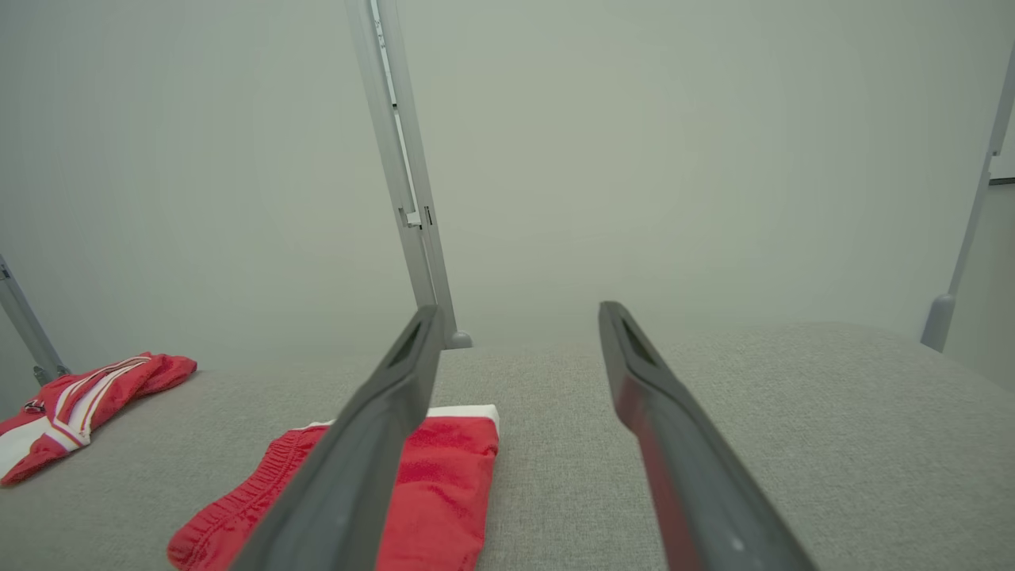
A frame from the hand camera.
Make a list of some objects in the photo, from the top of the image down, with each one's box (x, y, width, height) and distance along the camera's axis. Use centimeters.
- metal frame post: [347, 0, 126, 348]; 62.7 cm
- red folded cloth: [167, 405, 332, 166]; 21.8 cm

